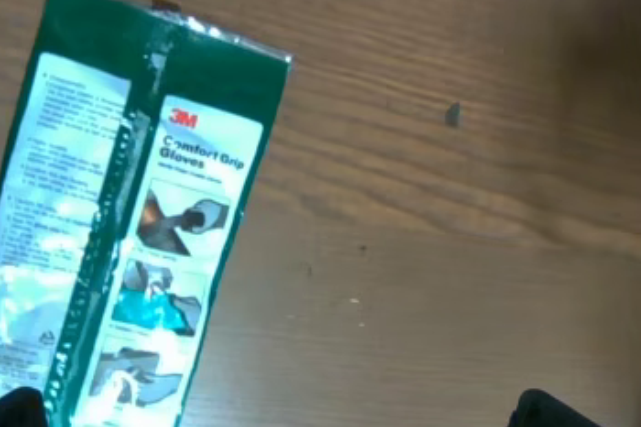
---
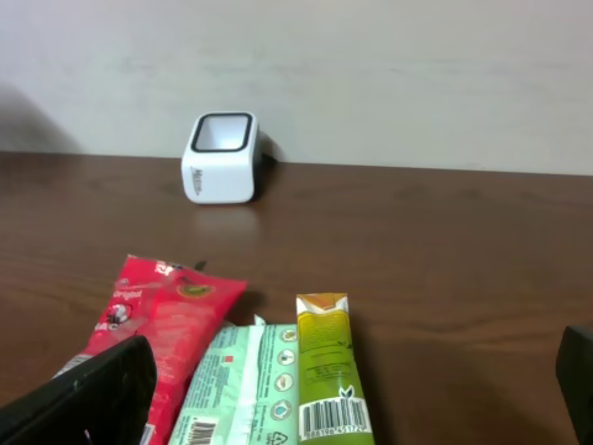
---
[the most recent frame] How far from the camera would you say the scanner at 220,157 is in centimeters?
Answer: 48.7
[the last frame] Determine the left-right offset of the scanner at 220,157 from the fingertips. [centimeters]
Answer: left: 15.9
